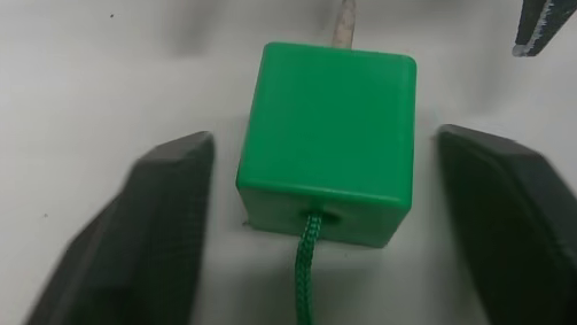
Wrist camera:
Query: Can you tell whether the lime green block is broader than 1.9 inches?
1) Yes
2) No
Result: 2
